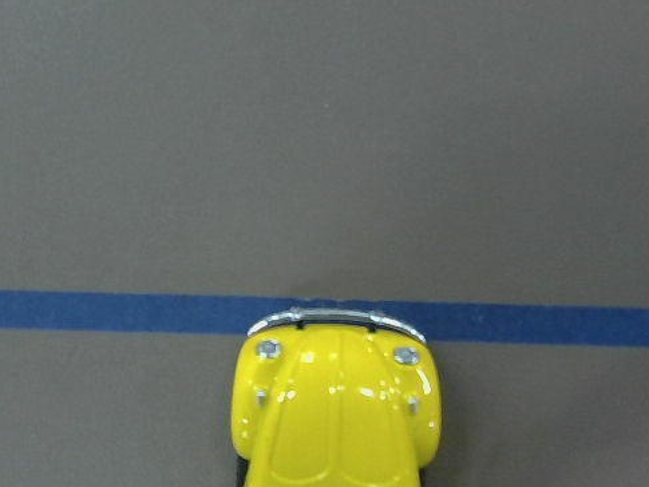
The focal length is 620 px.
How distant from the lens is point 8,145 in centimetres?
15.9

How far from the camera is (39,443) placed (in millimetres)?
161

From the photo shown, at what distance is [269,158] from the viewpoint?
0.161m

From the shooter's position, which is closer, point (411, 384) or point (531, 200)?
point (411, 384)

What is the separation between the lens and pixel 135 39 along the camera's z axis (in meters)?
0.159

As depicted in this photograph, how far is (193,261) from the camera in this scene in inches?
6.34

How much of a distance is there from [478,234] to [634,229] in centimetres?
4.0

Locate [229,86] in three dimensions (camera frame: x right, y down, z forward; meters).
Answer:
(-0.025, -0.041, 0.160)

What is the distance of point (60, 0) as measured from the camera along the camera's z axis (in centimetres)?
15.8

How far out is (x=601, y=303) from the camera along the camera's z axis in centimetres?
16.4

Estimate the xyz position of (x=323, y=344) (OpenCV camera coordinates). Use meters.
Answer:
(0.000, 0.023, 0.140)

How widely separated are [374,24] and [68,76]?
0.081 meters

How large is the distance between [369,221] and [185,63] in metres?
0.063

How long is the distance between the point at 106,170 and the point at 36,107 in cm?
2.5

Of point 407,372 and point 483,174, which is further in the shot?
point 483,174

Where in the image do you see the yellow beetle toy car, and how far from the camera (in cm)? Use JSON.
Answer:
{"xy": [340, 438], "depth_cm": 13.1}

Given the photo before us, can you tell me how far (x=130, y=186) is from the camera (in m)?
0.160
